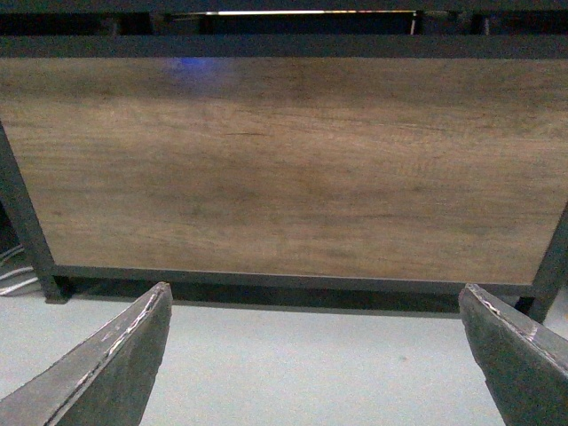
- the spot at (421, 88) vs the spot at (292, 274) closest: The spot at (421, 88)
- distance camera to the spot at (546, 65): 18.3 inches
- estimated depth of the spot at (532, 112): 19.6 inches
